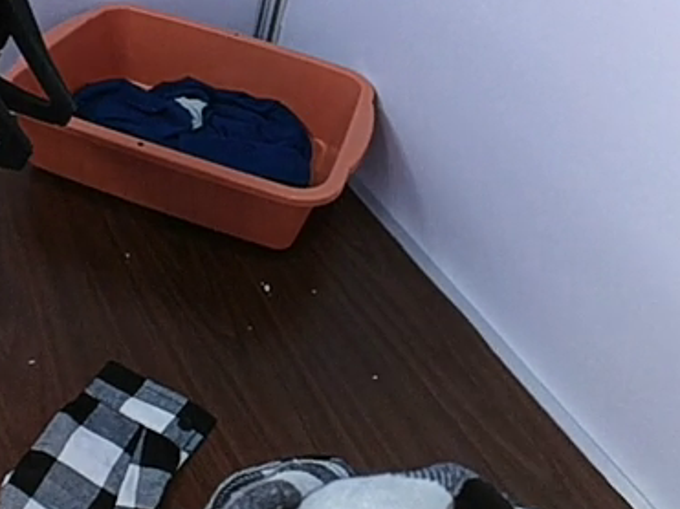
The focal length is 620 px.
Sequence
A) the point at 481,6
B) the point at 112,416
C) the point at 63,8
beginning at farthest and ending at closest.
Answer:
the point at 63,8, the point at 481,6, the point at 112,416

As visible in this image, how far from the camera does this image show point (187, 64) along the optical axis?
0.766m

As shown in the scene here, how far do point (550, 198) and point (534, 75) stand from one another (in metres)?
0.118

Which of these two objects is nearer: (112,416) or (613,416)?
(112,416)

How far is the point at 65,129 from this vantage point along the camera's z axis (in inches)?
21.29

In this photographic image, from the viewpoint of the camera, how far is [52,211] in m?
0.605

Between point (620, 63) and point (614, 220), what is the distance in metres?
0.139

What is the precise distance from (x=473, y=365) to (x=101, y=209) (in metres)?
0.415

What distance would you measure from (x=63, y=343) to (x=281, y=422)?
0.200 metres

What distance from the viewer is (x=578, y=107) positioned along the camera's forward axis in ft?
1.698

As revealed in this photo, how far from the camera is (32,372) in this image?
1.554ft

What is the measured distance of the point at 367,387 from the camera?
0.555 m

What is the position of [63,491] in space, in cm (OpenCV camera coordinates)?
(-19.8, 16.9, 39.3)

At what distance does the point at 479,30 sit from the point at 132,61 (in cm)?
45.5

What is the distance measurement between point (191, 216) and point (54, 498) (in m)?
0.321

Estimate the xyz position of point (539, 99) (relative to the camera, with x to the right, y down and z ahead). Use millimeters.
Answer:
(187, -145, 551)

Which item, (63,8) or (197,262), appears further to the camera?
(63,8)

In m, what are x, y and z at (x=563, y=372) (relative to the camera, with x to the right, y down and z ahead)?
(0.224, 0.122, 0.595)

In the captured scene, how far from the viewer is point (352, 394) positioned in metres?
0.545

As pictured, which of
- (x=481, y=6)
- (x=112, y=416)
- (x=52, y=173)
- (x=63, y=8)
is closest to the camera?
(x=112, y=416)

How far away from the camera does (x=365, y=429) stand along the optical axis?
0.523m

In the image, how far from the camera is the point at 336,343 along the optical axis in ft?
1.916

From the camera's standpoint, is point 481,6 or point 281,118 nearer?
point 481,6
